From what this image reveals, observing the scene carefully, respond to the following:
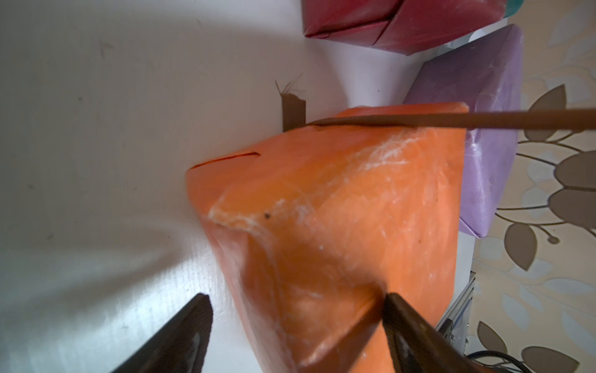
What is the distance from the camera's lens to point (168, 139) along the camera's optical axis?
100 mm

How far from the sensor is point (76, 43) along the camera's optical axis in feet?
0.26

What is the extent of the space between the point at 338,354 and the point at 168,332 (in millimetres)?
59

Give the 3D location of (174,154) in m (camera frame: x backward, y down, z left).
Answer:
(-0.102, -0.015, 0.061)

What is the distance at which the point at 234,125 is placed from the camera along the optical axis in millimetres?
118

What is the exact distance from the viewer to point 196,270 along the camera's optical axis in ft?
0.38

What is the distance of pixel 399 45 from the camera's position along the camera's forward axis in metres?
0.17

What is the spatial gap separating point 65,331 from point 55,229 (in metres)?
0.04

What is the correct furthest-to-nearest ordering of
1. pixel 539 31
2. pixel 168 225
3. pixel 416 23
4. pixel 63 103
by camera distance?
1. pixel 539 31
2. pixel 416 23
3. pixel 168 225
4. pixel 63 103

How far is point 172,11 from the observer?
0.09 meters

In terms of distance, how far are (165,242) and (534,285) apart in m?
0.80

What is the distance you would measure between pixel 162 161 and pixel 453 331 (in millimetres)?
706

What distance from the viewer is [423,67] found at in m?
0.24

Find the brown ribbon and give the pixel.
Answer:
(483,118)

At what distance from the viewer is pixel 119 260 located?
3.75 inches

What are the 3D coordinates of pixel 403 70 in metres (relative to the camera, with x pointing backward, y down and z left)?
(-0.217, -0.113, -0.111)

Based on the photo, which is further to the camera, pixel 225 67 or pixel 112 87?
pixel 225 67

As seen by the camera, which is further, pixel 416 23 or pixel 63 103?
pixel 416 23

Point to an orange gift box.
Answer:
(338, 210)
